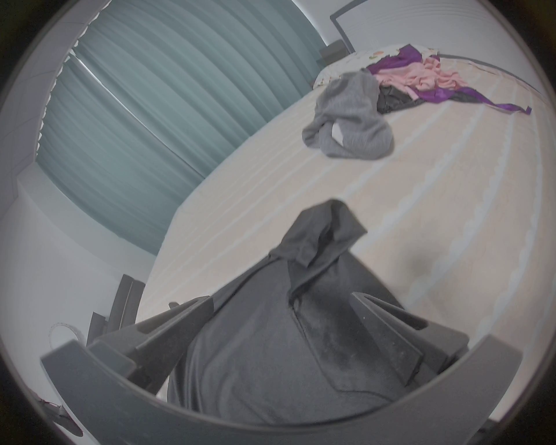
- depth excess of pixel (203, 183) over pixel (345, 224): 88.0 cm
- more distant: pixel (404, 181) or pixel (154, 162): pixel (154, 162)
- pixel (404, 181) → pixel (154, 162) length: 178.4 cm
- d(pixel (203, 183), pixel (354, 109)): 111.4 cm
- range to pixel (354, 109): 18.6 cm
